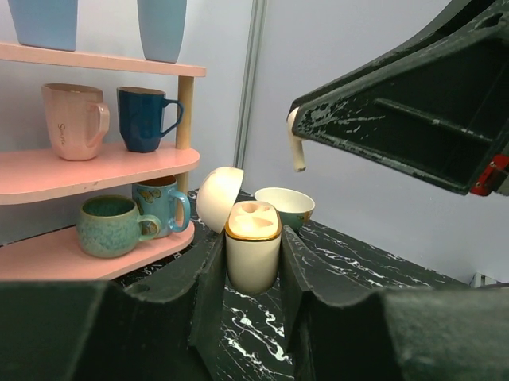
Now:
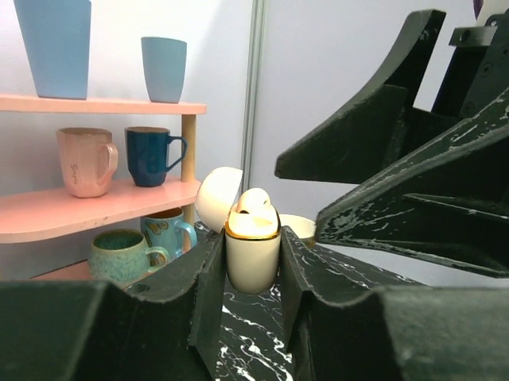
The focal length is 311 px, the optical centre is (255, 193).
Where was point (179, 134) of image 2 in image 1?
[175, 97]
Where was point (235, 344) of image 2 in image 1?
[227, 315]
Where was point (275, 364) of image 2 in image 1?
[266, 337]
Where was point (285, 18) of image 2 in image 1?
out of view
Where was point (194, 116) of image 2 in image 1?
[192, 78]
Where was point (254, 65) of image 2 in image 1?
[257, 28]
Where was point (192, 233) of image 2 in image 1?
[186, 202]
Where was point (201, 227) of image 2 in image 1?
[194, 197]
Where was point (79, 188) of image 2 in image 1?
[67, 150]
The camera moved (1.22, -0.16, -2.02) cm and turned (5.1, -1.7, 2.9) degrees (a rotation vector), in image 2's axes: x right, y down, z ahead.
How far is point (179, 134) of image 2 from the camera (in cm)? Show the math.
Match in image 1: (175, 97)
Lens distortion: small
With the camera's turn undone = (175, 97) rotated by (-5.1, 1.7, -2.9) degrees = (183, 131)
Disparity in x = 183 − 179 = 4 px, too small to triangulate
Estimated depth ≈ 83.8 cm
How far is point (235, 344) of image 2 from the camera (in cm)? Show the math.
Match in image 1: (227, 315)
Lens distortion: small
With the camera's turn undone = (227, 315) rotated by (-5.1, 1.7, -2.9) degrees = (242, 349)
Disparity in x = 242 − 235 = 7 px, too small to triangulate
Estimated depth ≈ 49.8 cm
